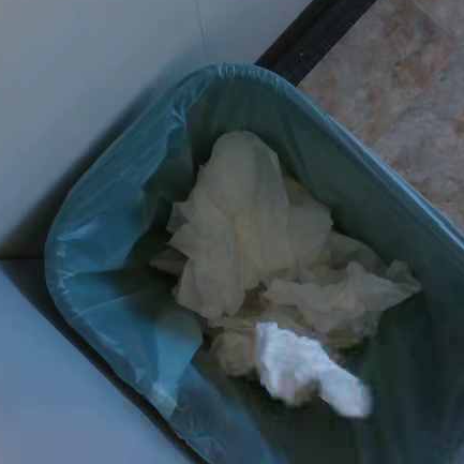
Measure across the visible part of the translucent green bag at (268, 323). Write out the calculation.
True size: about 26.8 cm
Edge pixels: (174, 430), (399, 177)
Size in the image = sqrt((399 - 174)^2 + (430 - 177)^2) = 339 px
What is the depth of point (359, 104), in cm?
92.9
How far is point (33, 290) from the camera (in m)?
0.55
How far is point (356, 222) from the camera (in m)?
0.68
